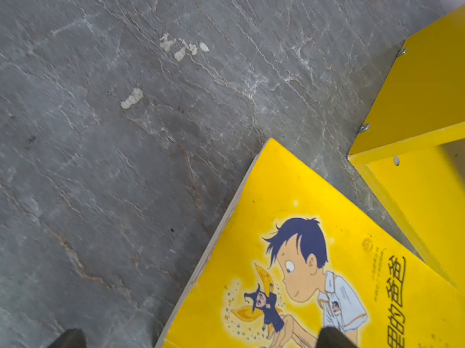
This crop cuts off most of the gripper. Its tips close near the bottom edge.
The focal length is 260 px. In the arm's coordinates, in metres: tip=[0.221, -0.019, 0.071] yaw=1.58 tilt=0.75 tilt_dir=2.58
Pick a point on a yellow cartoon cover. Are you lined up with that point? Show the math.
Yellow cartoon cover: at (301, 266)
Where the gripper would land if lowered straight down: (143, 305)
Offset right in the picture ≈ 0.099 m
Offset up in the picture ≈ 0.017 m
Picture right, in the arm's axes = (cos(yaw), sin(yaw)) = (cos(1.58), sin(1.58)) = (-0.009, 1.000)
Picture up, in the arm's axes = (-sin(yaw), cos(yaw)) = (-1.000, -0.009)
Move = offset right × picture right + offset up × picture up = 0.099 × (-0.009, 1.000) + 0.017 × (-1.000, -0.009) = (-0.018, 0.099) m
New position = tip + move = (0.221, -0.019) + (-0.018, 0.099) = (0.203, 0.080) m
Distance to move = √((-0.018)² + 0.099²) = 0.101 m
Lined up (within 0.02 m)? 0.101 ≥ 0.02, so no
